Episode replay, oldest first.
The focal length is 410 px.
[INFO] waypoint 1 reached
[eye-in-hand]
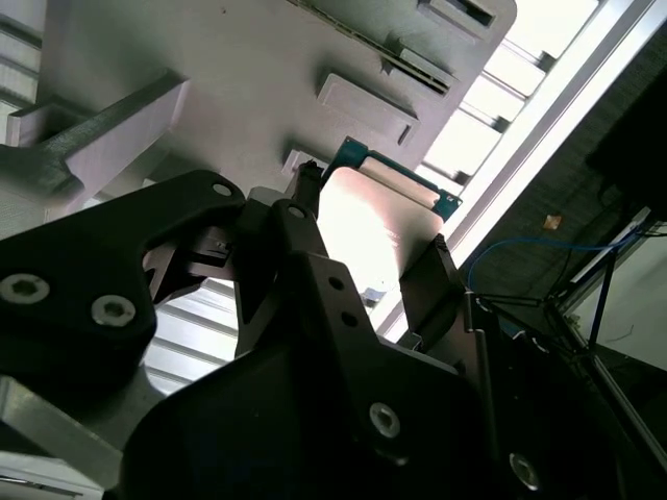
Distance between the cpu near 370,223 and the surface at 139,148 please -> 124 mm
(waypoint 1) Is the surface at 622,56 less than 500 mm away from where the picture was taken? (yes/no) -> yes
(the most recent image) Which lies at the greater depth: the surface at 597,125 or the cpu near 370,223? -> the surface at 597,125
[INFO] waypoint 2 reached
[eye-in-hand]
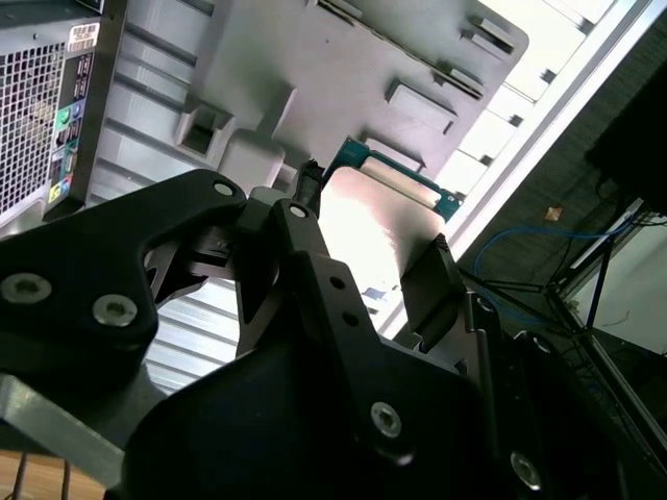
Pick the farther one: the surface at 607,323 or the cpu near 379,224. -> the surface at 607,323
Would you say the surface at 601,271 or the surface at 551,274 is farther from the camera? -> the surface at 551,274
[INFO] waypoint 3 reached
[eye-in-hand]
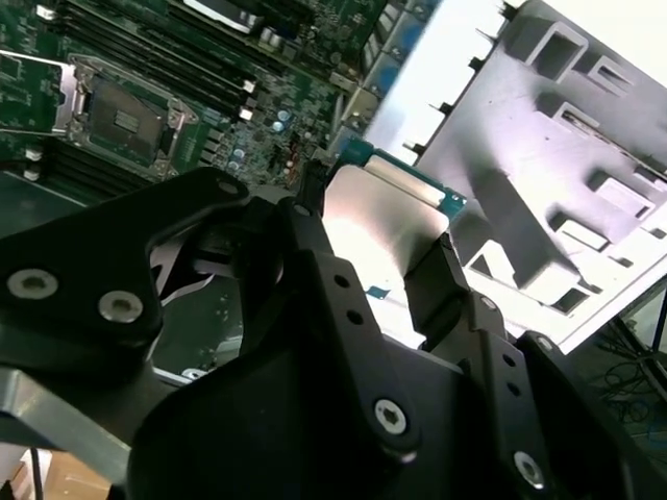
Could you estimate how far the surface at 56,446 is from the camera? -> 66 mm
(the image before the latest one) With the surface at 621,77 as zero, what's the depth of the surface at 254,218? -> -982 mm
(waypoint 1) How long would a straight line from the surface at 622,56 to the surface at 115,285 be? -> 276 mm
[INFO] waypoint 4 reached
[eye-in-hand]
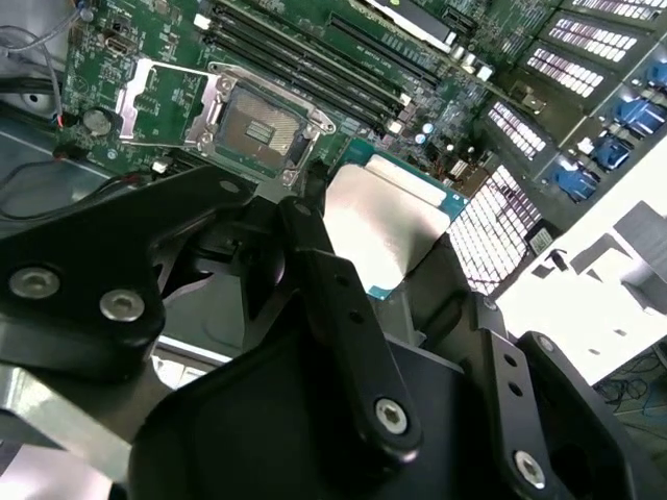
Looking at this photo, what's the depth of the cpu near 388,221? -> 148 mm
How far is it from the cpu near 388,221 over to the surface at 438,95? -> 201 mm
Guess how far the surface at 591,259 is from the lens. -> 374 mm
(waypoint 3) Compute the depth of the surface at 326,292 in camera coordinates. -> 85 mm
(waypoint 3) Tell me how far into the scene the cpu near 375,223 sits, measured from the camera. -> 149 mm
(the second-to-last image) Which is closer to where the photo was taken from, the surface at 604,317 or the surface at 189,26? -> the surface at 189,26
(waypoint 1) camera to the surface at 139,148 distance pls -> 198 mm
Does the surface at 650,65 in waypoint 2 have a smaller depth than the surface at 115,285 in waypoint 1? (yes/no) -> no
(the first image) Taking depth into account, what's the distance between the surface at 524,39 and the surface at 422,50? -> 57 mm
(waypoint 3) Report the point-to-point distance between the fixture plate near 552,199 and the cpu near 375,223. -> 290 mm
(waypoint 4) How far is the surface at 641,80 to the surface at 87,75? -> 346 mm
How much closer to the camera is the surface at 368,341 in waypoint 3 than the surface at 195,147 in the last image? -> 244 mm
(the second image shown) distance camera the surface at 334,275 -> 94 mm
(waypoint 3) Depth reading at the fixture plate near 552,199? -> 371 mm
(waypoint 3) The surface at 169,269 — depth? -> 97 mm
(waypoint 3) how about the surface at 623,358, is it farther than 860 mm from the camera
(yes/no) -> yes
